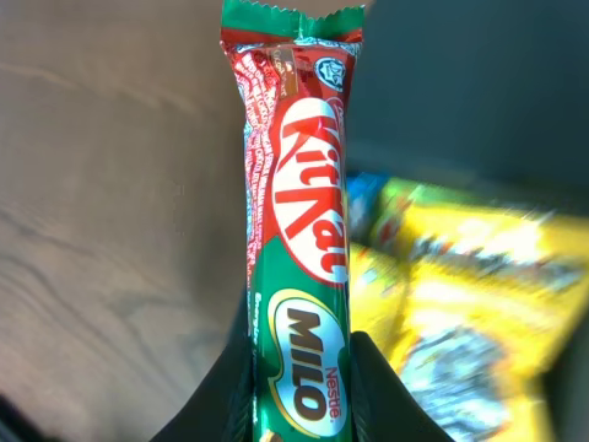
> Compare the depth of the spot at pixel column 84, row 294 and the spot at pixel column 542, row 339. Which is farther? Tell me briefly.
I'd go with the spot at pixel column 84, row 294.
> What depth does the camera see the spot at pixel column 98, row 219 at in cm? Tell me briefly.
I'd say 44.8 cm.
> Judging from the image, how far is the spot at pixel column 84, row 294 from the spot at pixel column 542, row 339 in cm? Tell me briefly.
The distance is about 43.2 cm.
> Depth of the spot at pixel column 411, row 269 from the viewer in cm? Tell me briefly.
24.5 cm, roughly.
> What's the camera depth reading for the spot at pixel column 408, row 138 in cm? Tell me briefly.
The spot at pixel column 408, row 138 sits about 24.3 cm away.
